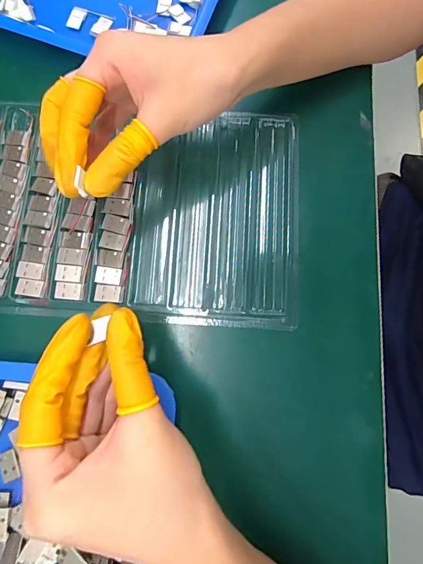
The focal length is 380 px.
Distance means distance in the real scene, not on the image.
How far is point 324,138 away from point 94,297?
0.213m

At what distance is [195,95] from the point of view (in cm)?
19.3

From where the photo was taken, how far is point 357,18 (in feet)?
0.765

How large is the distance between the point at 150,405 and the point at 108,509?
0.042 metres

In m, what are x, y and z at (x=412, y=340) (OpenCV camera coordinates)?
(0.201, 0.052, 0.403)

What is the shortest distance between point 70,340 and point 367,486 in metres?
0.220

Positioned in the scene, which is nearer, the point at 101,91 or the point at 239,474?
the point at 101,91

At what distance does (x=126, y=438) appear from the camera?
0.616ft

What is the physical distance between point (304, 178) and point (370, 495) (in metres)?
0.220

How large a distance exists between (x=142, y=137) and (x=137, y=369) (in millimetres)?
119

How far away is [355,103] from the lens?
0.289 m

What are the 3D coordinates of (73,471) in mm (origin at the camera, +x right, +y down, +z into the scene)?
(-58, 77, 179)

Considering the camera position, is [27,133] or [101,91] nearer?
[101,91]

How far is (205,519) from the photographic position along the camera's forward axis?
0.198 m

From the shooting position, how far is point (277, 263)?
28.6cm

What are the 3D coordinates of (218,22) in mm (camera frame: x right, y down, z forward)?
(7, -249, 326)

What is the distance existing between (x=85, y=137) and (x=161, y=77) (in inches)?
2.04

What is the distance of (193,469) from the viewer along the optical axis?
0.658 feet

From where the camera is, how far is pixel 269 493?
284 mm

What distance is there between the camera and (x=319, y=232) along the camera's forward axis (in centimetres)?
28.6
